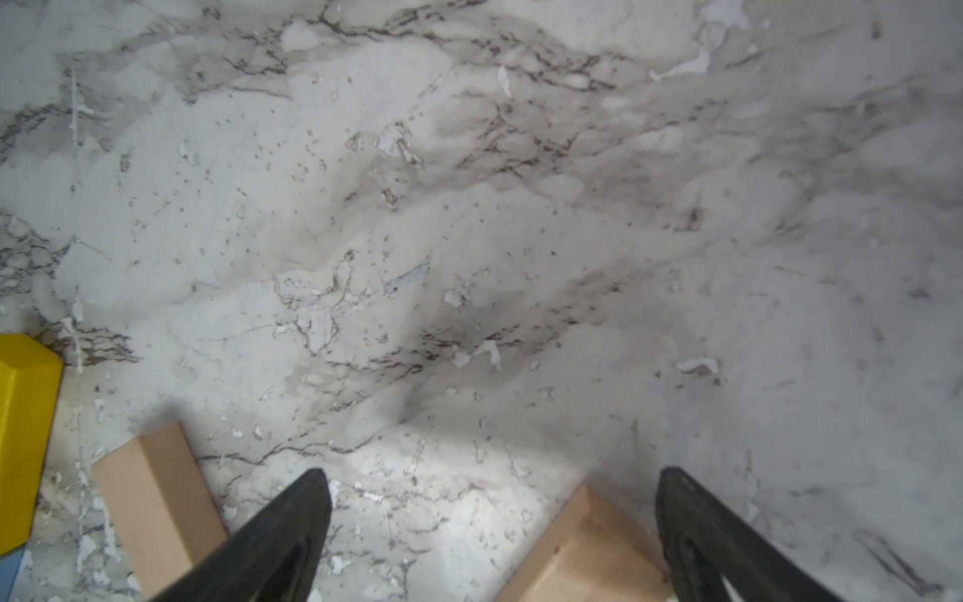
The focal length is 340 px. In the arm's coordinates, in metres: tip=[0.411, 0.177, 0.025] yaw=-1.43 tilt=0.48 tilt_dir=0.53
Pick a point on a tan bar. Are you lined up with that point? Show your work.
Tan bar: at (583, 547)
Going straight down, the gripper lands at: (495, 463)
Gap right in the image ~ 0.027 m
Gap up in the image ~ -0.014 m
Image right, in the arm's axes = (cos(yaw), sin(yaw)) = (cos(-1.43), sin(-1.43)) = (0.140, -0.990)
Image up, in the arm's axes = (-sin(yaw), cos(yaw)) = (0.990, 0.140)
Move = gap right * image right + gap up * image up = 0.027 * (0.140, -0.990) + (-0.014) * (0.990, 0.140) = (-0.010, -0.029) m
Target = tip + move = (0.411, 0.177) + (-0.010, -0.029) = (0.401, 0.148) m
Distance to move = sqrt((-0.010)**2 + (-0.029)**2) = 0.031 m
Lined up (within 0.02 m)? 0.031 >= 0.02, so no
